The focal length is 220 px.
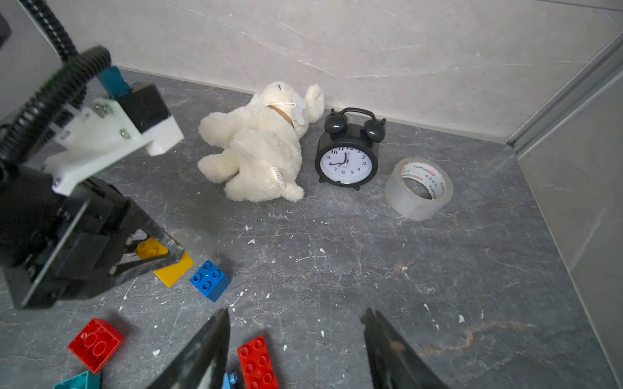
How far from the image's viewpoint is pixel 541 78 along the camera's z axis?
418mm

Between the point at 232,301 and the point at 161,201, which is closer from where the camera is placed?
the point at 232,301

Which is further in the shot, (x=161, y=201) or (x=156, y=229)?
(x=161, y=201)

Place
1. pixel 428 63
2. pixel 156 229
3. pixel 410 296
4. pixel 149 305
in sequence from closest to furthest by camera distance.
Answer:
1. pixel 156 229
2. pixel 149 305
3. pixel 410 296
4. pixel 428 63

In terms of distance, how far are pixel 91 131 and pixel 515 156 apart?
0.717 metres

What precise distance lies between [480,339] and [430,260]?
106mm

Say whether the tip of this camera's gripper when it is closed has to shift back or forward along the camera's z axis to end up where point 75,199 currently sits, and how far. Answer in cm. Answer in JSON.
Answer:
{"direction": "forward", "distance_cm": 3.6}

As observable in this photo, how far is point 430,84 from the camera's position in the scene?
0.466 metres

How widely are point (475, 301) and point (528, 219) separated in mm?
212

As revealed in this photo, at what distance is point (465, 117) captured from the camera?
50.3 centimetres

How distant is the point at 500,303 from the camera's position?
32.0cm

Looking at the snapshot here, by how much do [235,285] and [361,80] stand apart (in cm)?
46.4

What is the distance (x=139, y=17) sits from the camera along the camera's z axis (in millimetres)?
494

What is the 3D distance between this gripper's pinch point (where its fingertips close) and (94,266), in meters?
0.133

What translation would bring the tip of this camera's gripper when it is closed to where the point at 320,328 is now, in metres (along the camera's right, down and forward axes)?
(0.026, 0.113, 0.192)

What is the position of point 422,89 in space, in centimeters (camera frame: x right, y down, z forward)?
(26.8, -21.6, 47.7)

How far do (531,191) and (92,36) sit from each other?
1.065 m

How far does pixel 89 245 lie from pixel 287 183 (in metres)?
0.238

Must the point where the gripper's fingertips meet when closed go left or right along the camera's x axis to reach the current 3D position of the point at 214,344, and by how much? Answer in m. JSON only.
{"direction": "left", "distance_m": 0.032}

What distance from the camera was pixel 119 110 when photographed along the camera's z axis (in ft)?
0.493

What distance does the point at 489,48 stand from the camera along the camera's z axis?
401 mm

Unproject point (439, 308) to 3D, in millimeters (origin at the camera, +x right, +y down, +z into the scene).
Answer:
(199, 151, 310)

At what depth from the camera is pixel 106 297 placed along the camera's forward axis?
0.289 meters

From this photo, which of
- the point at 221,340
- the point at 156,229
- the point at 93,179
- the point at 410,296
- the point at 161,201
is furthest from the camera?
the point at 161,201

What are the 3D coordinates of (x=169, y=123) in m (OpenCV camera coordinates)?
(-0.103, -0.052, 0.172)

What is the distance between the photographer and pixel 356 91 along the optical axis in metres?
0.510

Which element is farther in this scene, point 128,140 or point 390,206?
point 390,206
